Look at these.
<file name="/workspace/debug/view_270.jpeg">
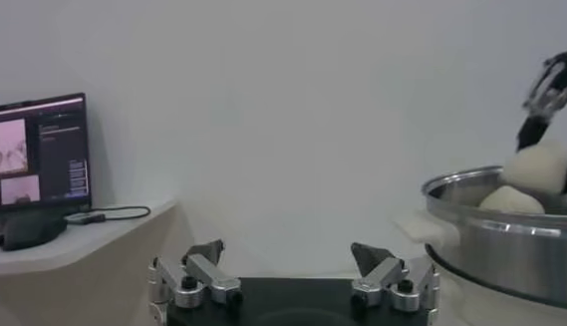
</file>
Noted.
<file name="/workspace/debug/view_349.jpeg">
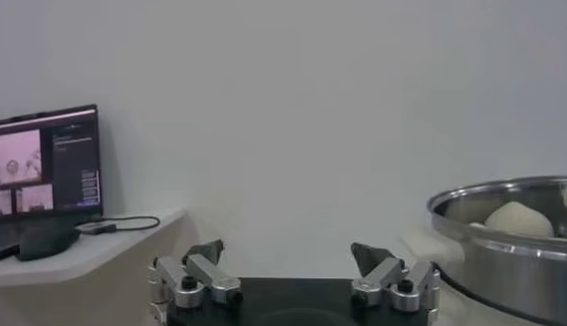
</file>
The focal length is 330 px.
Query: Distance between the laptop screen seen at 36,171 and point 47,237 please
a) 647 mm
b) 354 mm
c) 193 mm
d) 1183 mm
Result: b
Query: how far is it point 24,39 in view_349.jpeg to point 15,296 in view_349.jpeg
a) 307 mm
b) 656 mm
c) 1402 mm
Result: b
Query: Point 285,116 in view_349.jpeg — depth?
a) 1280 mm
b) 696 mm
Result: b
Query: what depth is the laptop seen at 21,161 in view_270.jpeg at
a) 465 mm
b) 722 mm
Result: b
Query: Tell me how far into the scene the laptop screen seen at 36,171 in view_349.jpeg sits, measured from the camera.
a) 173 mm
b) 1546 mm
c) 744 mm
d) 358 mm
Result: c
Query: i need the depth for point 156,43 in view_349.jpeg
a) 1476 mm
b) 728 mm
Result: b
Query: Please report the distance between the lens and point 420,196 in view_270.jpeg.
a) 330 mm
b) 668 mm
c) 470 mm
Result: b
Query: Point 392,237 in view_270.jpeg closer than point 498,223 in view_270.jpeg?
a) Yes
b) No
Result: b
